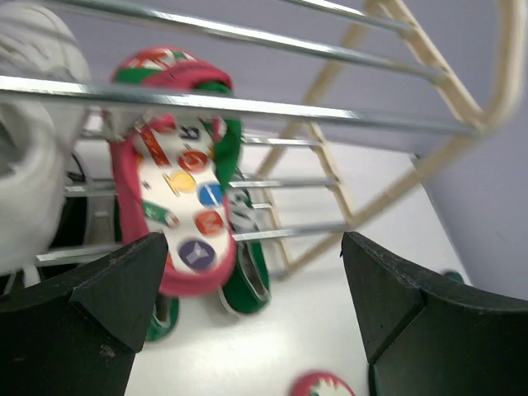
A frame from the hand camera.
Q: Would the camera flash's light be weaker by the time it reached the chrome rod seen at 125,11 than at the green sneaker seen at 244,294?
[A] no [B] yes
A: [A]
Q: Is the green sneaker seen at 244,294's center x pixel coordinate less than the chrome rod seen at 125,11's?
[A] yes [B] no
A: [B]
Q: If this image were displayed mirrored, would the chrome rod seen at 125,11 show up on the right or left half?
[A] right [B] left
A: [A]
